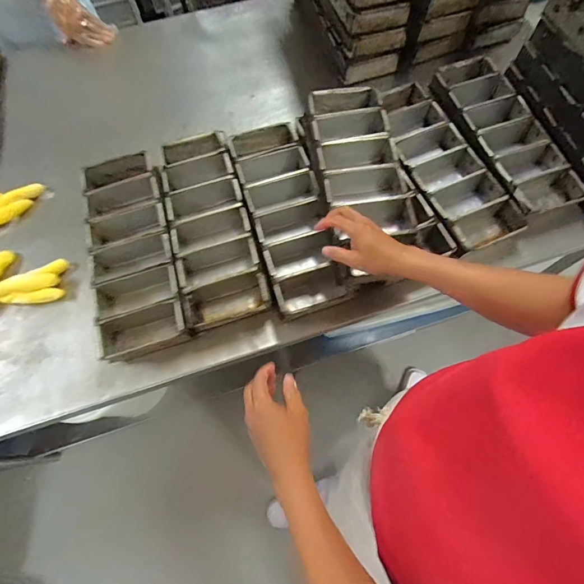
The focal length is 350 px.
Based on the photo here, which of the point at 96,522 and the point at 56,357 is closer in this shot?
the point at 56,357

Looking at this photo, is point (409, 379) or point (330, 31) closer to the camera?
point (330, 31)

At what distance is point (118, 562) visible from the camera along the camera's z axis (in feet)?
4.522

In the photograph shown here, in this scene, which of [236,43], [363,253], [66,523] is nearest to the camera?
[363,253]

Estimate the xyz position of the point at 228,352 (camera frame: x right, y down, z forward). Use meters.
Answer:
(-0.130, 0.123, 0.708)

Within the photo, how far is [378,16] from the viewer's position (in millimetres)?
801

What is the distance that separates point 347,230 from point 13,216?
0.807 m

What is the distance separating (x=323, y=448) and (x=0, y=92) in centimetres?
151.8

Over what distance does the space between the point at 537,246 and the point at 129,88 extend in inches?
47.50

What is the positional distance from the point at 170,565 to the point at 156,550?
3.24 inches

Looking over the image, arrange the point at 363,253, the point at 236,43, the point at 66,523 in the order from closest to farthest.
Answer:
1. the point at 363,253
2. the point at 236,43
3. the point at 66,523

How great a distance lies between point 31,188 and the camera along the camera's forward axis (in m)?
0.835

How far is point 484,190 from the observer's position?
30.77 inches

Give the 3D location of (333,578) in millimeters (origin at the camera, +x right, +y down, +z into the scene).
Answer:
(43, 299, 361)

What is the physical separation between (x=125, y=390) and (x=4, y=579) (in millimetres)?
1195

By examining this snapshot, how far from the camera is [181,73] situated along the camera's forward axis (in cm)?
100.1

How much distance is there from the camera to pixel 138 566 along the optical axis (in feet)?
4.596

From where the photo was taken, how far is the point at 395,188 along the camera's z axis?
0.746 metres

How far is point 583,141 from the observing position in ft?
2.496

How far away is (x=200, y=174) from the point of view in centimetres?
79.8

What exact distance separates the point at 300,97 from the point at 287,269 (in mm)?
508

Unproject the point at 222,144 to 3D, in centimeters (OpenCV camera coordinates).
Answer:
(-16.8, -35.9, 84.1)

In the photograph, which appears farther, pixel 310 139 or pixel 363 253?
pixel 310 139
